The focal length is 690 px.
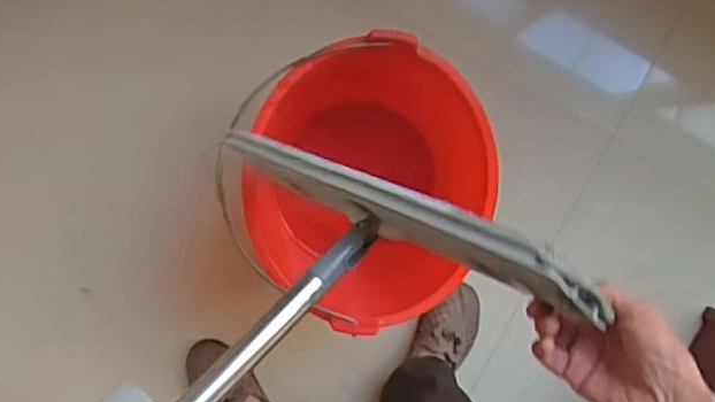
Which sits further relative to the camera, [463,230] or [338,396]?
[338,396]

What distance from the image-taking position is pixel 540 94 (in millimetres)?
1126

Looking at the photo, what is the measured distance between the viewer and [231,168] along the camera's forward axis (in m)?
0.79

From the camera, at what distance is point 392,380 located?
100.5cm

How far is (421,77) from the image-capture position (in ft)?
2.68

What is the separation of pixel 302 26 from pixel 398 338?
0.53 meters

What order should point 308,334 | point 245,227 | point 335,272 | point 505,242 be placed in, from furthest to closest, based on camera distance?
point 308,334 > point 245,227 > point 335,272 > point 505,242

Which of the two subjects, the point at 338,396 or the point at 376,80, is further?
the point at 338,396

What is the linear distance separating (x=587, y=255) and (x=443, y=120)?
397mm

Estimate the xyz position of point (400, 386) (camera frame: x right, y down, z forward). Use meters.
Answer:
(0.062, 0.265, 0.986)

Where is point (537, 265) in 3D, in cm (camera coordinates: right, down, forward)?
(11.2, 4.0, 42.7)

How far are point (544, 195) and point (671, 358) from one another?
0.68 metres

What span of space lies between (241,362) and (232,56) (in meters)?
0.69

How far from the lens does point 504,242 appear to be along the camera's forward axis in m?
0.45

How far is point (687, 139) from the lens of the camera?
2056 mm

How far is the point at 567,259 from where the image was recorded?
109.3 centimetres

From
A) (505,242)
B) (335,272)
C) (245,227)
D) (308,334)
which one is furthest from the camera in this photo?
(308,334)

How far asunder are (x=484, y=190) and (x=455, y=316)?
28.9cm

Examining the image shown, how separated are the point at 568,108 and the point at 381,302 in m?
0.46

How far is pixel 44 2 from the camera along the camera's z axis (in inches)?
39.61

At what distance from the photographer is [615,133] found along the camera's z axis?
1.04 meters

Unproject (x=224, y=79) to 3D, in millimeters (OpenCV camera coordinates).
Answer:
(-214, -196, 1112)

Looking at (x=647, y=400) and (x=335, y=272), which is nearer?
(x=647, y=400)
